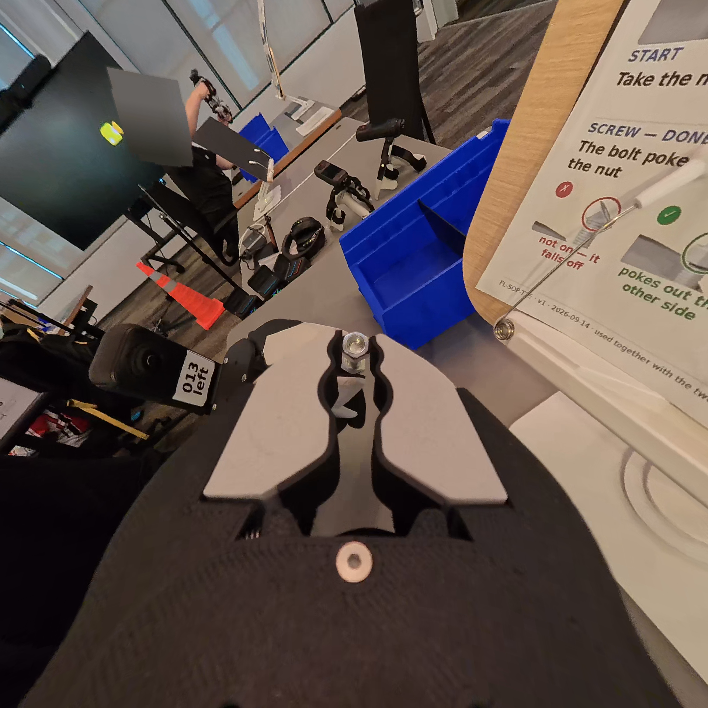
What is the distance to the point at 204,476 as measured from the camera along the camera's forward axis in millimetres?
68

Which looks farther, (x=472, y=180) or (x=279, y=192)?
(x=279, y=192)

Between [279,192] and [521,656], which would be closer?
[521,656]

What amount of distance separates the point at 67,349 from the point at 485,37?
434.1 centimetres

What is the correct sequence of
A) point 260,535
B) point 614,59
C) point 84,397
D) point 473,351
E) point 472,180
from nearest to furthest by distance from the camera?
1. point 260,535
2. point 614,59
3. point 473,351
4. point 472,180
5. point 84,397

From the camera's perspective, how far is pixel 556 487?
0.067 m

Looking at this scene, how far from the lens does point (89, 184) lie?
293.6 cm

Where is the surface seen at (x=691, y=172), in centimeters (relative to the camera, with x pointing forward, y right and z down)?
(10.0, 11.4, -6.1)

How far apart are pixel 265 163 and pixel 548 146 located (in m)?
1.470

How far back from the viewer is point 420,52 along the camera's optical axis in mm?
3813

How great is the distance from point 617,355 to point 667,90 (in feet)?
0.328

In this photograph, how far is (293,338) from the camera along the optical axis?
0.670 feet

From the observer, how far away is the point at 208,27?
134.06 inches

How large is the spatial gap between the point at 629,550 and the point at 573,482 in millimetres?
51

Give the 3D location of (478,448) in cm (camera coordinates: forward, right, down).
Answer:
(7.5, 3.1, 2.4)

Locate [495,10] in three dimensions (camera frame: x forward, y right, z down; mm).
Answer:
(3152, 1501, -3645)

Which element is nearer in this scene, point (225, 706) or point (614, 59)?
point (225, 706)

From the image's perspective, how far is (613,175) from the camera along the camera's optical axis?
12.6 cm

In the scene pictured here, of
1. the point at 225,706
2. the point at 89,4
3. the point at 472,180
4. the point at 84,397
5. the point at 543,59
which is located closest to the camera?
the point at 225,706

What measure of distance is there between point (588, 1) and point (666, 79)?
62mm

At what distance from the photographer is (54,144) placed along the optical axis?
2693 millimetres

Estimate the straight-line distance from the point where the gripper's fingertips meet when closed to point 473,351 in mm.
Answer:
264

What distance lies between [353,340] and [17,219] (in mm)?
6007

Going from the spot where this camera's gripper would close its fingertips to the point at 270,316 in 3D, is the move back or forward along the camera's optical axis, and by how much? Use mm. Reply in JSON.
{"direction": "forward", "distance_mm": 530}

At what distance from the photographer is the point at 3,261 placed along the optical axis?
4.094m

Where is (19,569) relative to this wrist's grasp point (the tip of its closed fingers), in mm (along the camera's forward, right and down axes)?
(128, -308, 205)

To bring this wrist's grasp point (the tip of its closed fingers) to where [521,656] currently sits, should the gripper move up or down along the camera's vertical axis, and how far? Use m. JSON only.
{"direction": "down", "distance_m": 0.049}
